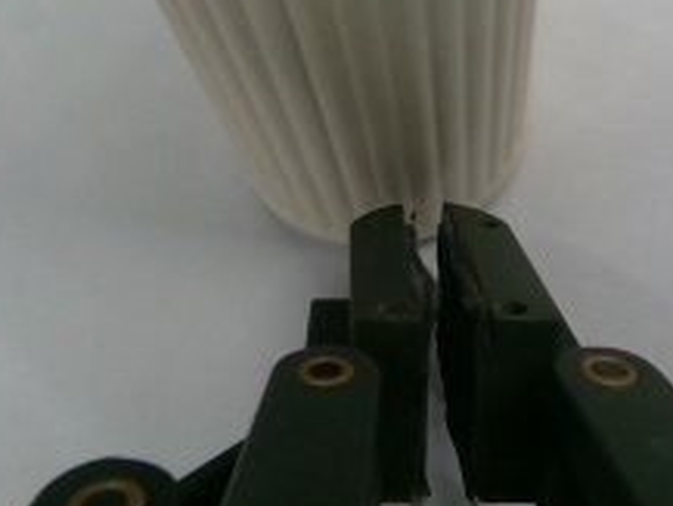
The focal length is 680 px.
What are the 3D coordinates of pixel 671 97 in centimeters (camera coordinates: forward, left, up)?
(12.7, -6.5, 3.0)

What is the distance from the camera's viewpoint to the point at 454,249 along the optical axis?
0.283ft

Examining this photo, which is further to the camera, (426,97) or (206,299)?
(206,299)

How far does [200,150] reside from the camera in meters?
0.141

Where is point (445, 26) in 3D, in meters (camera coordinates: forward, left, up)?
(0.074, -0.012, 0.025)

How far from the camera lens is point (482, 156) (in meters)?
0.094

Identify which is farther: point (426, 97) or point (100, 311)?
point (100, 311)

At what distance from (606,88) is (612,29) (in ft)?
0.051

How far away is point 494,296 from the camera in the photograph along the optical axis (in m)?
0.074

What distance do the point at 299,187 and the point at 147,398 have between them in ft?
0.165

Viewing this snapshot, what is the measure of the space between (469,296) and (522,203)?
53 mm

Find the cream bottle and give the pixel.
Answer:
(330, 23)

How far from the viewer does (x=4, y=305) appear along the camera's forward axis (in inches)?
5.24

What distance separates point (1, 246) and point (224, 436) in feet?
0.207

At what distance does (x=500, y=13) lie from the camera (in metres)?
0.078

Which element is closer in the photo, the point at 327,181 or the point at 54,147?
the point at 327,181

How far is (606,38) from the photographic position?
135mm

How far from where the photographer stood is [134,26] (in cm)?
15.9
